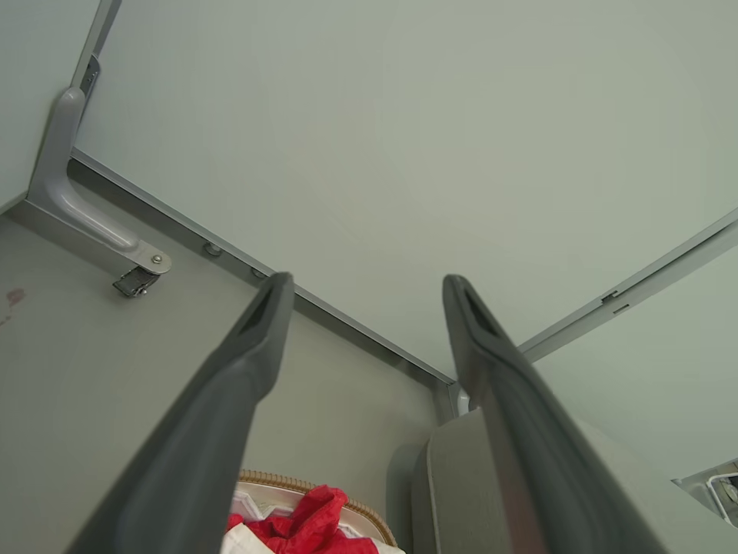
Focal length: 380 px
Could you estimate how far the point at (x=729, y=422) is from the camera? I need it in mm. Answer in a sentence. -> The depth of the point at (x=729, y=422) is 1085 millimeters.
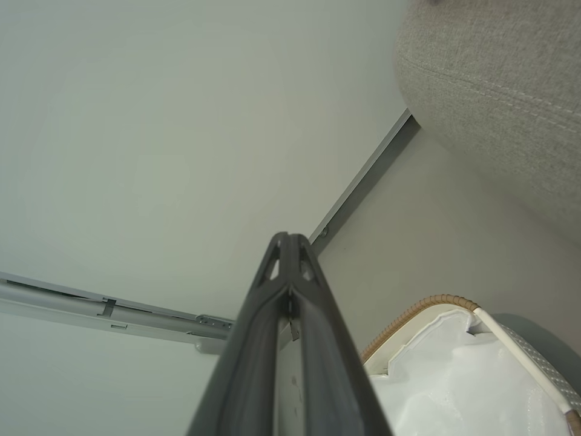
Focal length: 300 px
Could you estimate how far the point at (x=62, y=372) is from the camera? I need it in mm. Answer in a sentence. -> The depth of the point at (x=62, y=372) is 573 millimeters.
